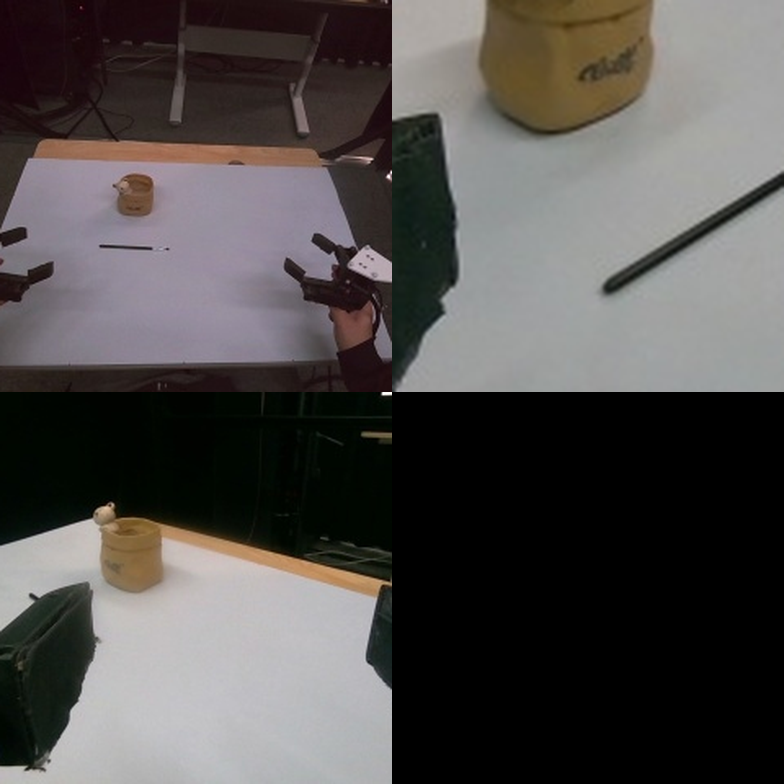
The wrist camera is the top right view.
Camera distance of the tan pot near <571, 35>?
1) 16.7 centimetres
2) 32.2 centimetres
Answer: 2
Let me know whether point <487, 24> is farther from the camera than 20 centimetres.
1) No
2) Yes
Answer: 2
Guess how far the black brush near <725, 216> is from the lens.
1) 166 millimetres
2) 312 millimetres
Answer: 2
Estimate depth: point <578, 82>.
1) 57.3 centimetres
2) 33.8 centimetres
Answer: 2
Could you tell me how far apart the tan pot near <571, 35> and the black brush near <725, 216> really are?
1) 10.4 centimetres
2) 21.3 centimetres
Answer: 1
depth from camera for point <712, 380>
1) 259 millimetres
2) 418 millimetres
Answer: 1
